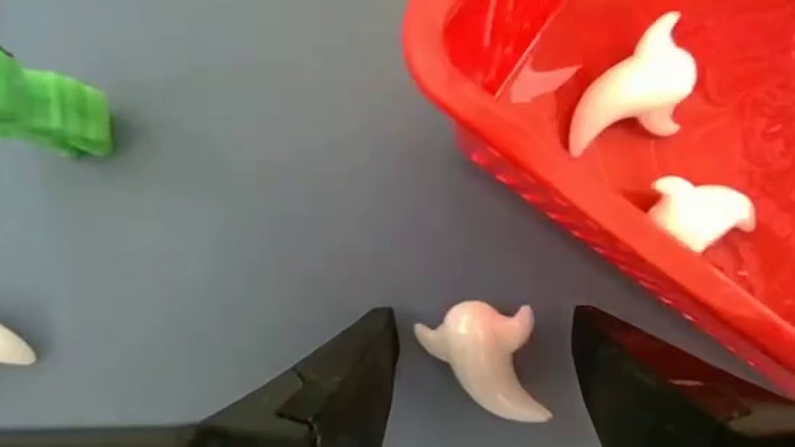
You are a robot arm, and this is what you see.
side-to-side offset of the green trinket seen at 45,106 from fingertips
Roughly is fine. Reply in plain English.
It's 75 millimeters to the left.
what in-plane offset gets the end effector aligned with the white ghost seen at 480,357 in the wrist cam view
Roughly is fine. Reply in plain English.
Slide 1 millimeter to the left and 2 millimeters down.
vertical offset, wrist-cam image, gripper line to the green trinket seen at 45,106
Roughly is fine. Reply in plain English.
Roughly 52 millimeters up.
